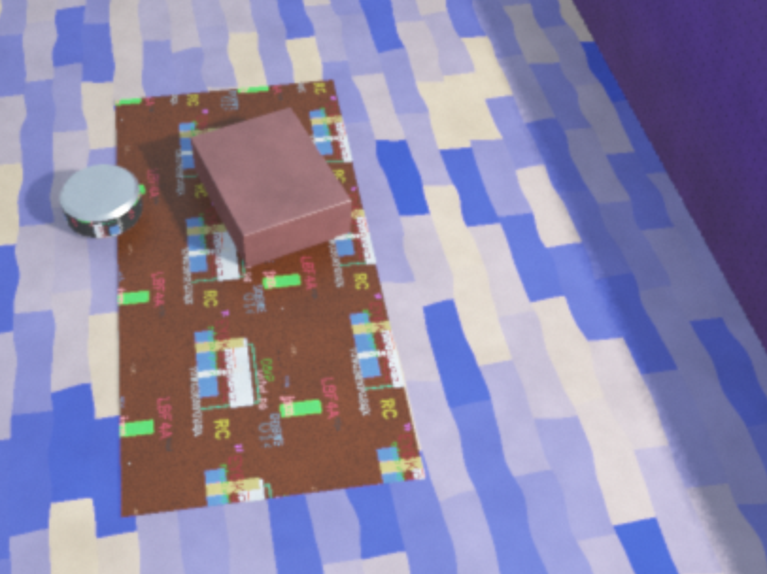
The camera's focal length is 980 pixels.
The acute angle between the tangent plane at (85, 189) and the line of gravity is 90 deg.
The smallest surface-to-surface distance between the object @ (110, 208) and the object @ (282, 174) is 2.7 in.
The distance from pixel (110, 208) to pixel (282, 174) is 7.3 in.
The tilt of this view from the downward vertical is 39 deg.
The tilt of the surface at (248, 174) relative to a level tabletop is 0 deg.
